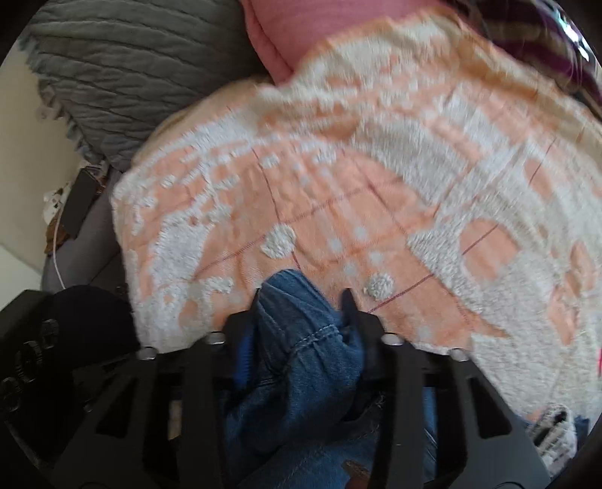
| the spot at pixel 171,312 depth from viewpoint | 15 centimeters |
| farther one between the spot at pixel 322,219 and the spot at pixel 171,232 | the spot at pixel 171,232 |
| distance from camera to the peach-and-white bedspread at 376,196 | 17 centimeters |
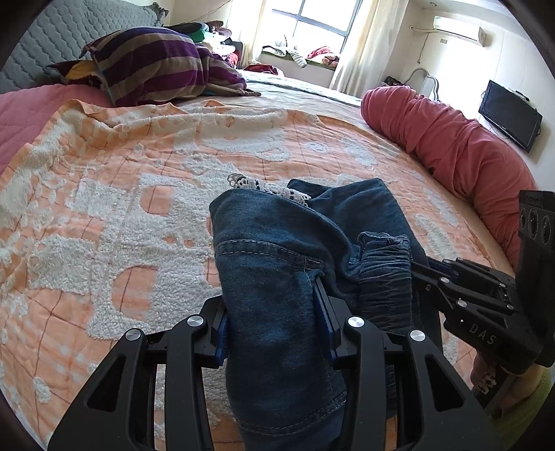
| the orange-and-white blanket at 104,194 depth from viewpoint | 22 centimeters |
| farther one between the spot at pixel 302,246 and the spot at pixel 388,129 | the spot at pixel 388,129 |
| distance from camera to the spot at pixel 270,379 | 8 centimeters |
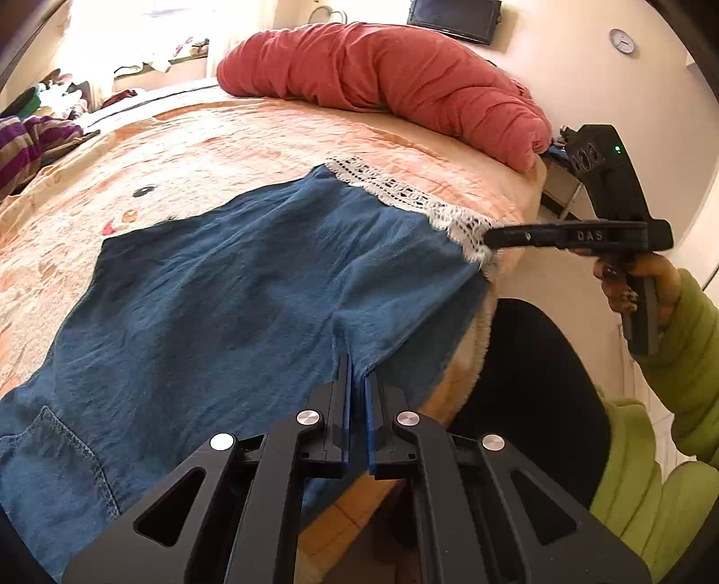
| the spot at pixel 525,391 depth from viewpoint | 20 centimeters |
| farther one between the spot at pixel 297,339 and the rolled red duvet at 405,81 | the rolled red duvet at 405,81 |
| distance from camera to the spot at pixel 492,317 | 23 centimeters |
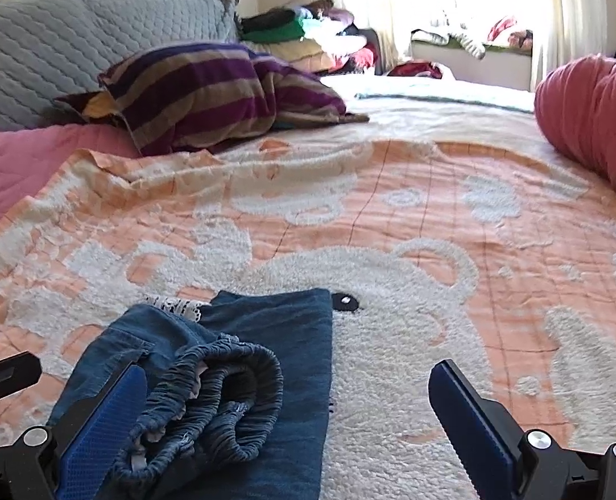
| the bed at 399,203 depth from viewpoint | 47 centimeters |
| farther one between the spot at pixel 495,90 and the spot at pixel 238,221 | the spot at pixel 495,90 |
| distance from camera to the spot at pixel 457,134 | 74 centimeters |
